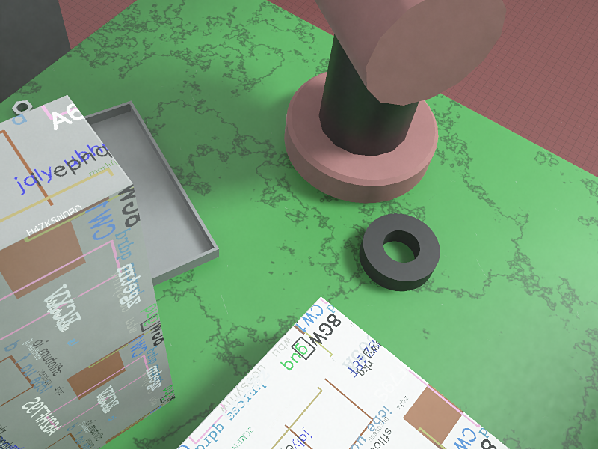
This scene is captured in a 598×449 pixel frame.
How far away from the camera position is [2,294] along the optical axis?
252 millimetres

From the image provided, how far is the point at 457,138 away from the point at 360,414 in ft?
1.081

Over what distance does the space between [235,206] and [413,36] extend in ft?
0.744

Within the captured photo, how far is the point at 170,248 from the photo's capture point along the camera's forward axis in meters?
0.550

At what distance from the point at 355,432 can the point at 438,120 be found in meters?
0.357

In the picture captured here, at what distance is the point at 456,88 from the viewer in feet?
6.647

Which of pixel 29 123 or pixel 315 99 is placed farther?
pixel 315 99

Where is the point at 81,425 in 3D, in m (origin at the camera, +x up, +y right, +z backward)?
(-0.126, -0.137, -0.407)

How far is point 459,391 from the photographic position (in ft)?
1.681

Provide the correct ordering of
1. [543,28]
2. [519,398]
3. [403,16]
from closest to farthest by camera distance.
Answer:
[403,16], [519,398], [543,28]

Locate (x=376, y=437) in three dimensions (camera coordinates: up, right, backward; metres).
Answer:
(-0.139, 0.050, -0.423)

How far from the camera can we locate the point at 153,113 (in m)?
0.630

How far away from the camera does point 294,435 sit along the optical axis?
41.8 cm

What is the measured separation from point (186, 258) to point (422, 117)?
0.847 feet

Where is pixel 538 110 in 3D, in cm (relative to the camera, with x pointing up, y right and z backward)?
(35.4, 74.4, -201.2)

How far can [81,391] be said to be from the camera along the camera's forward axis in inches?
14.47

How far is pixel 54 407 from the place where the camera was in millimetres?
361

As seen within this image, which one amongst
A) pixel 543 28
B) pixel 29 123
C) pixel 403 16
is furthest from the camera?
pixel 543 28

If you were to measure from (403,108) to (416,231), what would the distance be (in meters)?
0.107

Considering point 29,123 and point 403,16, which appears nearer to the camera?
point 29,123

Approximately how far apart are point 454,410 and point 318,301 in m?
0.119

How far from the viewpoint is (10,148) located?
255 mm

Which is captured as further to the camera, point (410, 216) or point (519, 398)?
point (410, 216)
